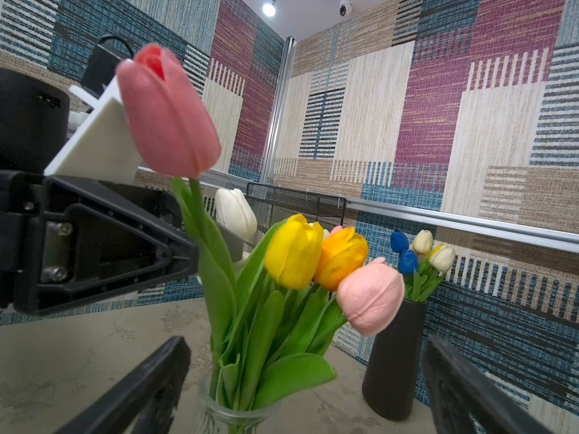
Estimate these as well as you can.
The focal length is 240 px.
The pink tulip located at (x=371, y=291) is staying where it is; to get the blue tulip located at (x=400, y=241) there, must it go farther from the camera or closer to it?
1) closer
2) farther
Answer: 1) closer
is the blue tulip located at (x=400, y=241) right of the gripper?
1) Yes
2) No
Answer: 1) Yes
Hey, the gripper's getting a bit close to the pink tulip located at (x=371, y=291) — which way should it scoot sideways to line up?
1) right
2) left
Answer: 1) right
